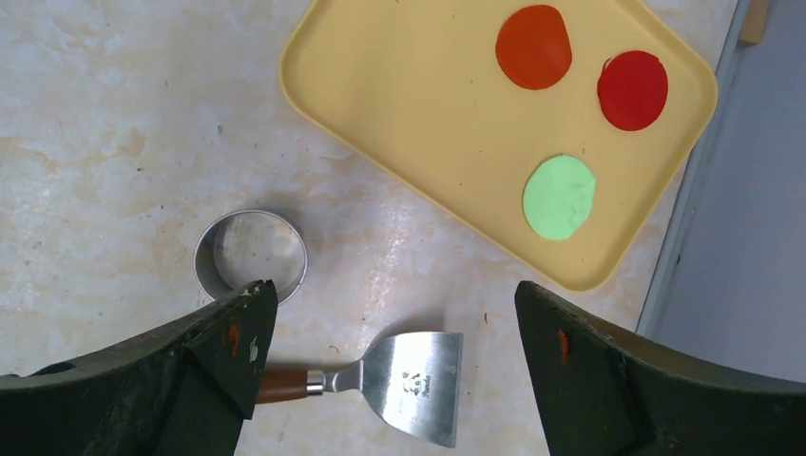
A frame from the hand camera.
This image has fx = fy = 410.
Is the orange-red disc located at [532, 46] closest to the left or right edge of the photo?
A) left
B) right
B
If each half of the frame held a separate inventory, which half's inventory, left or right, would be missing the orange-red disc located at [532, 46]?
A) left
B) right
A
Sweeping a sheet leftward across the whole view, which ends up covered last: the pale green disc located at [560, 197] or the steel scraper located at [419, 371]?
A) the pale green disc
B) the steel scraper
B
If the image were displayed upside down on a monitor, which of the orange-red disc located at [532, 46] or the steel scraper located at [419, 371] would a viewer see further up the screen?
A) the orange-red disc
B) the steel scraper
B
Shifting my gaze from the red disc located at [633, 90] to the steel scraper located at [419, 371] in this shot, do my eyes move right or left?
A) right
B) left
B
